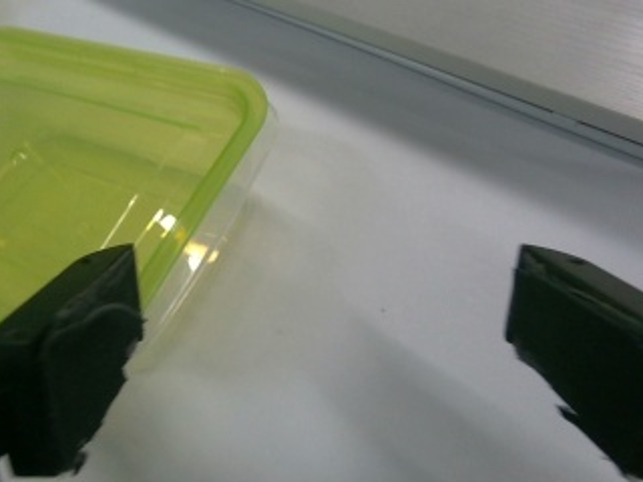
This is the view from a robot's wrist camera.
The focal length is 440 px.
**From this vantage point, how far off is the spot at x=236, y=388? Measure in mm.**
It's about 140 mm away.

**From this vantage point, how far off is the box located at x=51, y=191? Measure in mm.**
It's about 182 mm away.

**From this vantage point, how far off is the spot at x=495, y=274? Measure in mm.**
It's about 157 mm away.

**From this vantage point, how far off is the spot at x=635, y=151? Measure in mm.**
It's about 175 mm away.

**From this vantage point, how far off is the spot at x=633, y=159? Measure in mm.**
It's about 177 mm away.

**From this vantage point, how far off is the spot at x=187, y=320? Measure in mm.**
It's about 153 mm away.

